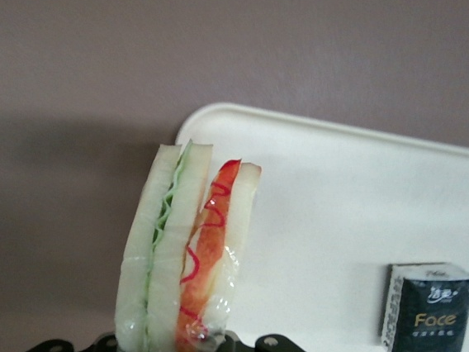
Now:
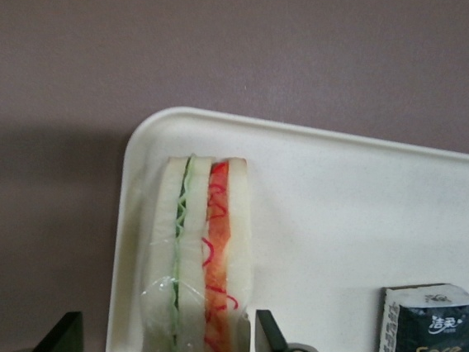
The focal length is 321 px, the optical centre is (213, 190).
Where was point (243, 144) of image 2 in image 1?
[273, 135]
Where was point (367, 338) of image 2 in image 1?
[375, 307]
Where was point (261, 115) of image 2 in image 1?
[290, 111]
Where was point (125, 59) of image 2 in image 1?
[178, 61]
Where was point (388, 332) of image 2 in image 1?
[392, 302]
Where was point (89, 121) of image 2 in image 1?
[146, 113]
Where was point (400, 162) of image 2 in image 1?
[409, 155]
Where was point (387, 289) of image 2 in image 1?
[393, 265]
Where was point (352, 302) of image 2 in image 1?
[363, 275]
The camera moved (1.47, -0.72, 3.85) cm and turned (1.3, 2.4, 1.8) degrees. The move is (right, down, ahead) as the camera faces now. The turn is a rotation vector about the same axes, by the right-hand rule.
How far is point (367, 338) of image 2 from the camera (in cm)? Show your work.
Same point in image 1: (375, 307)
Lens distortion: small
Corrected for the turn = (375, 307) rotated by (-1.3, -2.4, -1.8) degrees = (363, 308)
Disparity in y = 308 - 338 = -30 px
Pixels from centre = 308 - 190 = 118 px
Depth = (focal length · move down - pixels from centre · move ahead) / disparity = (321 · (-0.72) - 118 · 3.85) / (-30) = (-231.12 - 454.3) / (-30) = -685.42 / (-30) = 22.8 cm
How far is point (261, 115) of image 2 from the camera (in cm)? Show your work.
Same point in image 1: (290, 111)
Lens distortion: small
Corrected for the turn = (290, 111) rotated by (-1.3, -2.4, -1.8) degrees = (273, 117)
Disparity in x = 273 - 261 = 12 px
Pixels from centre = 273 - 213 = 60 px
Depth = (focal length · move right - pixels from centre · move ahead) / disparity = (321 · 1.47 - 60 · 3.85) / 12 = (471.87 - 231) / 12 = 240.87 / 12 = 20.1 cm
